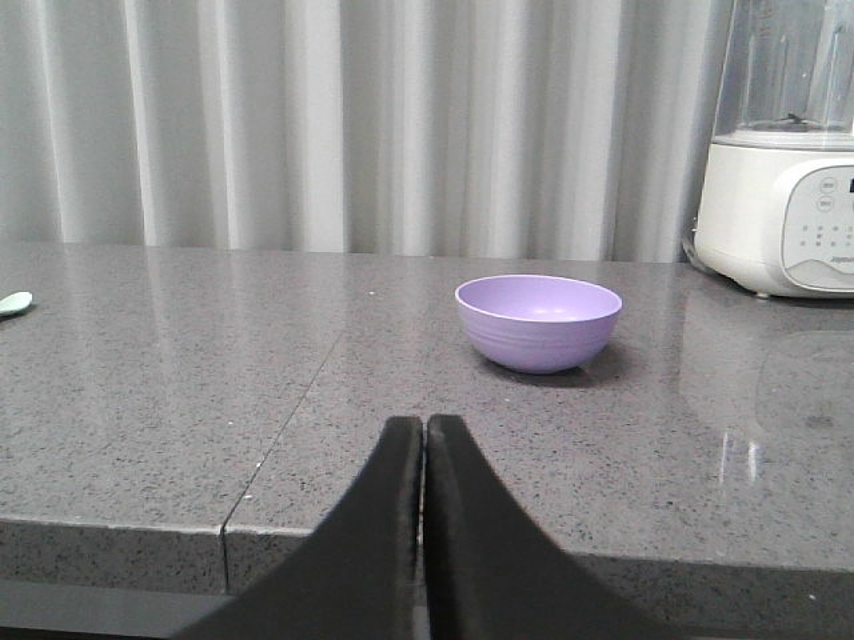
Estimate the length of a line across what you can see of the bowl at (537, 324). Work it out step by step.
Physical span ~ 11.6 cm
Edge pixels: (463, 324), (615, 324)
Span in pixels = 615 - 463 = 152 px
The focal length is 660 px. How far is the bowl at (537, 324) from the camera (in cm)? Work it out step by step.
Depth = focal length * physical span / span in pixels = 660 * 11.6 / 152 = 50.4 cm
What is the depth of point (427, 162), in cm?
92.4
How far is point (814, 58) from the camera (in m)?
0.744
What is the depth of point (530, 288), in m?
0.605
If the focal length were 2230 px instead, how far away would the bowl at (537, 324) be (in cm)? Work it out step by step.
Depth = focal length * physical span / span in pixels = 2230 * 11.6 / 152 = 170.2 cm
